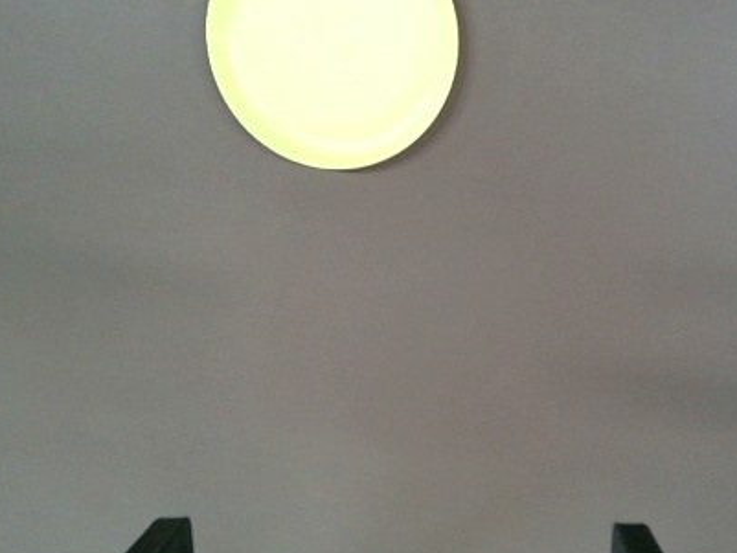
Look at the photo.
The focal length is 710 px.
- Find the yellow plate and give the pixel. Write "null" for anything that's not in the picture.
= (x=331, y=33)
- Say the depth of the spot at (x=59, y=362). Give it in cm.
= 67
